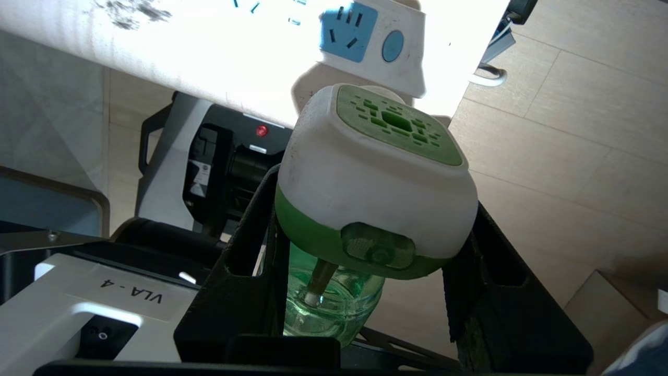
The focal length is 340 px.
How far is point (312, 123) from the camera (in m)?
0.090
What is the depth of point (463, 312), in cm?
9.2
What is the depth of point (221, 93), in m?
0.275
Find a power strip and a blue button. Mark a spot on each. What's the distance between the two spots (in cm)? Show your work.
Power strip: pixel (360, 35), depth ≈ 24.7 cm
Blue button: pixel (393, 45), depth ≈ 24.7 cm
Offset across the image ≈ 2.5 cm
Depth offset = 24.7 - 24.7 = 0.0 cm
Total distance = sqrt(offset across the image^2 + depth offset^2) = sqrt(2.5^2 + 0.0^2) = 2.5 cm
